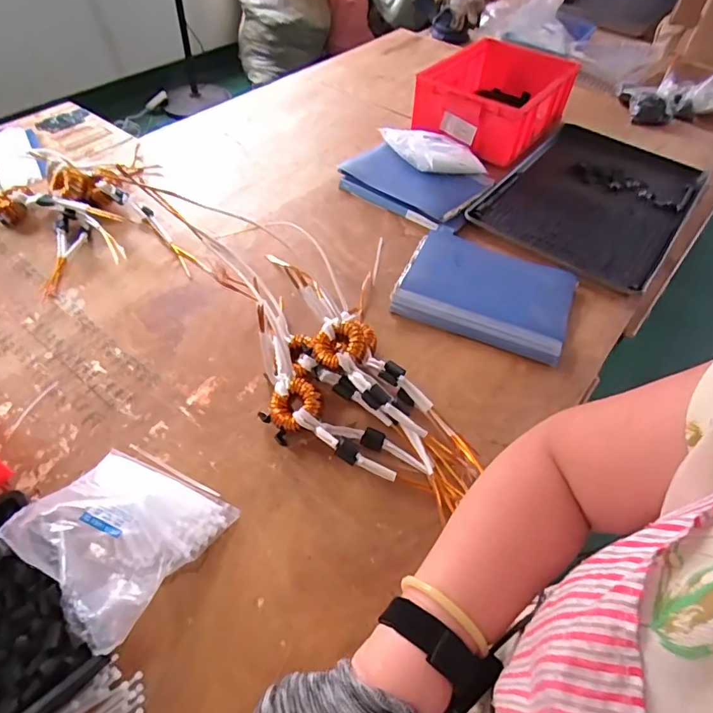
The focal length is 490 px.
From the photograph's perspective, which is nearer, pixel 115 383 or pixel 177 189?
pixel 115 383

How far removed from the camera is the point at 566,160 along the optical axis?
1.219m

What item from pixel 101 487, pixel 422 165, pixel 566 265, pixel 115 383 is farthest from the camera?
pixel 422 165

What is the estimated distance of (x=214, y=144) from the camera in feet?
4.068

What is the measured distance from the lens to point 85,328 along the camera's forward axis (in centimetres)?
85.2

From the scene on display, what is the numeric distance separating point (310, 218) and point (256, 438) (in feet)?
1.787

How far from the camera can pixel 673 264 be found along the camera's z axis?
1031 mm

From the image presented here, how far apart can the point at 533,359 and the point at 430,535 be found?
37.0 cm

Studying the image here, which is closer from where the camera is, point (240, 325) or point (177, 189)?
point (240, 325)

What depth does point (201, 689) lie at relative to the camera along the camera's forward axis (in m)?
0.538

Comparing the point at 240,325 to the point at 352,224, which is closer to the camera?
the point at 240,325

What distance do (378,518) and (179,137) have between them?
1076 millimetres

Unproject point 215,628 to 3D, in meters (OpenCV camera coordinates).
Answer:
(-0.164, 0.318, 0.571)

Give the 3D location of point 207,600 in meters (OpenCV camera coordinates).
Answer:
(-0.178, 0.293, 0.586)

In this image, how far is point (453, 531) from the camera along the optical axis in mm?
355

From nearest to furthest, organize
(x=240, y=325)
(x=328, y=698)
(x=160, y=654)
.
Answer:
(x=328, y=698), (x=160, y=654), (x=240, y=325)

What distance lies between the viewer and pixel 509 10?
5.423 feet

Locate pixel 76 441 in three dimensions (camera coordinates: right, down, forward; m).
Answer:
(-0.411, 0.124, 0.719)

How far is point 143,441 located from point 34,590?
22.6cm

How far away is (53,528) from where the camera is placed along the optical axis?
21.74 inches

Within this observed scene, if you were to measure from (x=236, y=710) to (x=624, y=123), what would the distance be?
63.97 inches

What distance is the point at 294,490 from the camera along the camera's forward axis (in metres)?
0.682

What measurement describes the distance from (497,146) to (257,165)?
0.602 m
